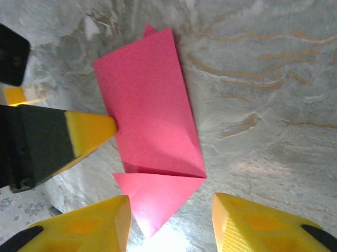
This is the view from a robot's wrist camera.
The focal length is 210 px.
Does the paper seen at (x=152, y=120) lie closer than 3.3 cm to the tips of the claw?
No.
